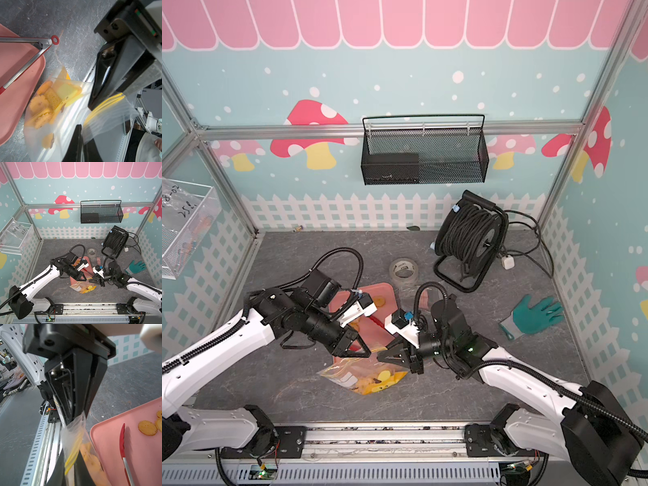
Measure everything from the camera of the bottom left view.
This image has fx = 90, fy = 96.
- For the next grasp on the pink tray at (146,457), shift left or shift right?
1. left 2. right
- 2.
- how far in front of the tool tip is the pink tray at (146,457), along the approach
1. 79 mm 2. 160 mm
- 1.
